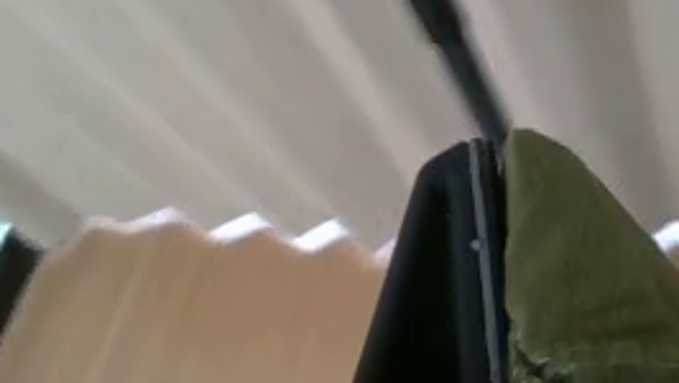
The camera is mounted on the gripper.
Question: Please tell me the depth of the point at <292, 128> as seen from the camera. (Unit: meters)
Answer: 1.12 meters

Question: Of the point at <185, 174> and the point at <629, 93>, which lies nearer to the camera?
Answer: the point at <629, 93>

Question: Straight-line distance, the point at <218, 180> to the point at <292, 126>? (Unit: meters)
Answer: 0.27 meters

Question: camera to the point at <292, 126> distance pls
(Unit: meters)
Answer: 1.12 meters

